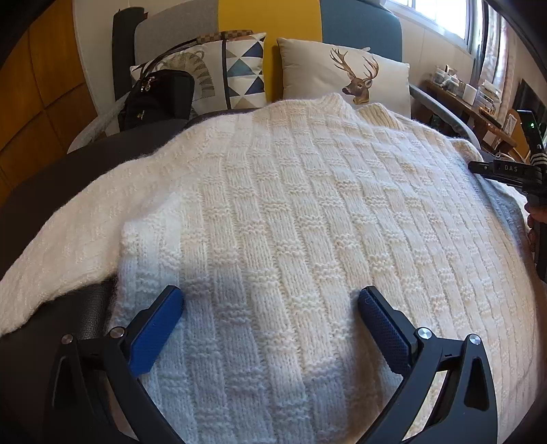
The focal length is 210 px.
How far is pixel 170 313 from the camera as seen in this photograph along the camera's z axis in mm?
88

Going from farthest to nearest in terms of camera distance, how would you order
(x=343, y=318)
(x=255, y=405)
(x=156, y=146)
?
(x=156, y=146), (x=343, y=318), (x=255, y=405)

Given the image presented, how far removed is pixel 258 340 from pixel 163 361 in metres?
0.05

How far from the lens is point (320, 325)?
0.302ft

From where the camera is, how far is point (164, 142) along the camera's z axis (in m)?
0.23

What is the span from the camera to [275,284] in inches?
4.04

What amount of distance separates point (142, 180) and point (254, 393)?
17.0 centimetres

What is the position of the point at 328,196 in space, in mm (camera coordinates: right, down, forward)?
(40, -21, 138)

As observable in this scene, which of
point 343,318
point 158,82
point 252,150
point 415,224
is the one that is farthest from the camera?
point 158,82

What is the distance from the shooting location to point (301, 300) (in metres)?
0.10

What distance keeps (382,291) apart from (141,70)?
877 millimetres

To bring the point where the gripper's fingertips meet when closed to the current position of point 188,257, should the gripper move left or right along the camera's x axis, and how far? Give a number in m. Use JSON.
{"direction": "left", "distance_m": 0.045}

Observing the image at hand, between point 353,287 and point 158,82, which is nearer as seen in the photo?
point 353,287

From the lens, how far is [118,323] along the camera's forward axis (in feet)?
0.28

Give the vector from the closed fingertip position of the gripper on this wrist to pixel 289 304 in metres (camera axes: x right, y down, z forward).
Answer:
(0.010, 0.002, -0.033)

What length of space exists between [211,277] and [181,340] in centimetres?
3.8

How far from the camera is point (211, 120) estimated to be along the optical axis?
0.19 metres

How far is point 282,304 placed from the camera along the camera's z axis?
0.10 metres

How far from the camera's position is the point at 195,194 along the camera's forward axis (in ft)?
0.45

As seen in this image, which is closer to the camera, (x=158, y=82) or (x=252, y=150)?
(x=252, y=150)

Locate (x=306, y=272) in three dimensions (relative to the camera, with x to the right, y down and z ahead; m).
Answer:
(0.019, 0.023, 0.107)

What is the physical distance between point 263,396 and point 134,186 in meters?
0.17

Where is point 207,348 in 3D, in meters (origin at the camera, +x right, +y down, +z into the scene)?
(-0.030, 0.059, 0.087)

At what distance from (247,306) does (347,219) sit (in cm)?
8.0

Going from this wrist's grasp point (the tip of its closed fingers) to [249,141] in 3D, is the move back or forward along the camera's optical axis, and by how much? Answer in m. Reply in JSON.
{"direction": "forward", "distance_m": 0.045}

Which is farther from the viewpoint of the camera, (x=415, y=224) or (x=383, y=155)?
(x=383, y=155)

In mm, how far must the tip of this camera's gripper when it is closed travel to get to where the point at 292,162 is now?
93
